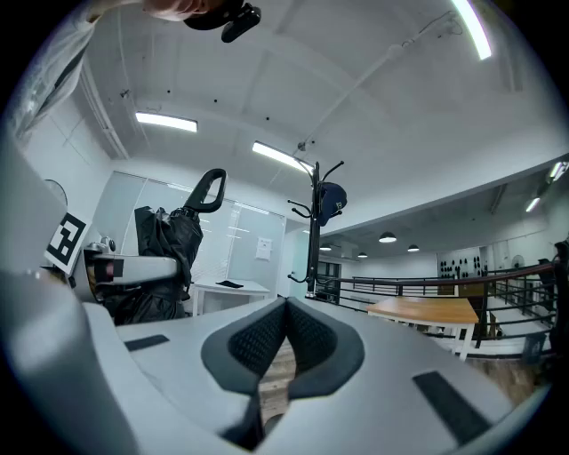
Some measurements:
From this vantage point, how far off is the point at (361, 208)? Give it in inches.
Looks like 108.1 in.
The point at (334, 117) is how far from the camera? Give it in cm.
207.0 cm, roughly.
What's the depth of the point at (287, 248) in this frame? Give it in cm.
About 380.0 cm from the camera.
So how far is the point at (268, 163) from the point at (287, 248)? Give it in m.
About 2.350 m apart.
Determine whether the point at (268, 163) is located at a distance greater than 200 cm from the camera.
yes
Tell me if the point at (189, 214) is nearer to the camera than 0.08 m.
no
